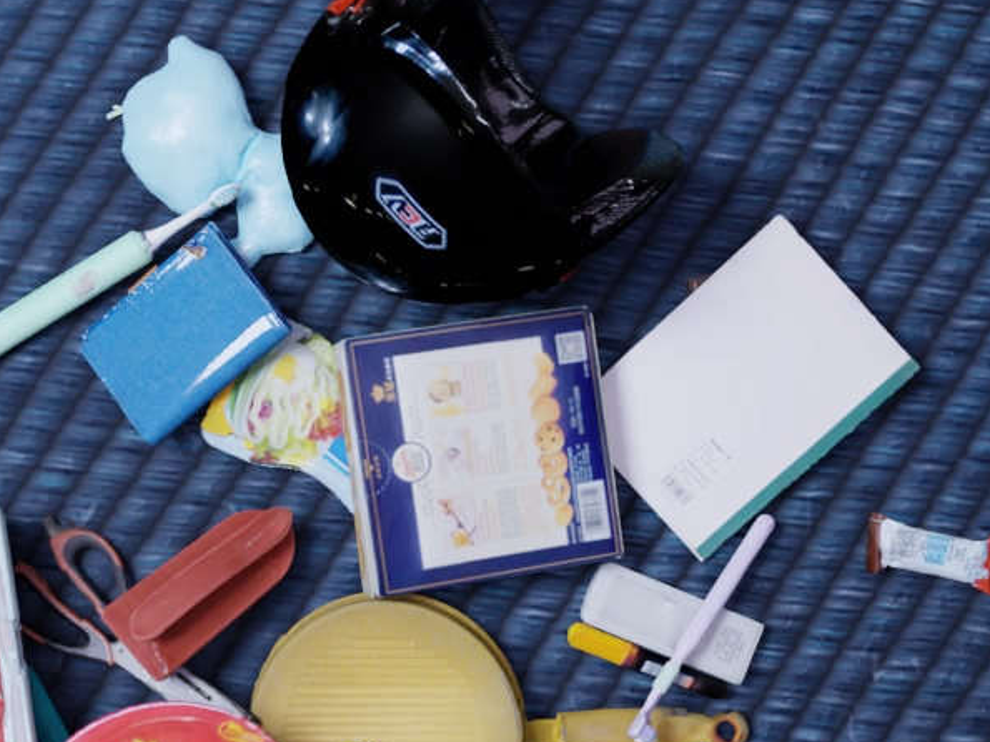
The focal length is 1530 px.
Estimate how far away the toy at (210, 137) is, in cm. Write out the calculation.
Edge pixels: (169, 42), (309, 244)
True span parallel to the image plane ≈ 17.7 cm
Apparent span = √((309 - 169)² + (244 - 42)²) = 246 px
Distance = focal length × true span / apparent span = 1530 × 17.7 / 246 = 110.1 cm
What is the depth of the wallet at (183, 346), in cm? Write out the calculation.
Edge pixels: (110, 393), (254, 277)
True span parallel to the image plane ≈ 13.1 cm
Apparent span = √((254 - 110)² + (393 - 277)²) = 185 px
Distance = focal length × true span / apparent span = 1530 × 13.1 / 185 = 108.3 cm
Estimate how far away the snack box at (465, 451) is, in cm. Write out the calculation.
Edge pixels: (350, 469), (606, 434)
True span parallel to the image plane ≈ 18.0 cm
Apparent span = √((606 - 350)² + (469 - 434)²) = 258 px
Distance = focal length × true span / apparent span = 1530 × 18.0 / 258 = 106.7 cm
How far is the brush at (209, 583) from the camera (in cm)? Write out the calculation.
Edge pixels: (122, 644), (292, 516)
True span parallel to the image plane ≈ 14.6 cm
Apparent span = √((292 - 122)² + (644 - 516)²) = 213 px
Distance = focal length × true span / apparent span = 1530 × 14.6 / 213 = 104.9 cm
